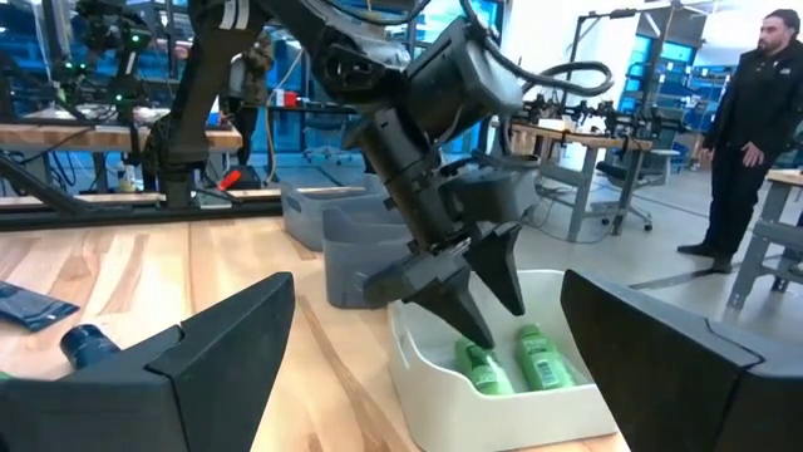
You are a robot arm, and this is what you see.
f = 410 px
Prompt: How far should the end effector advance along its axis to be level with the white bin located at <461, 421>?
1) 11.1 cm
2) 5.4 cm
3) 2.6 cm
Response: 1

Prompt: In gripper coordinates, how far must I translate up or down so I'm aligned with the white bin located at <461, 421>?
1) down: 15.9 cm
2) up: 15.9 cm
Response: 1

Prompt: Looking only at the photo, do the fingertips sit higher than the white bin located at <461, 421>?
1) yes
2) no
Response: 1

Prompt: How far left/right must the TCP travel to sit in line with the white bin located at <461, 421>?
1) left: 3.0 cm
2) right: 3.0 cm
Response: 2

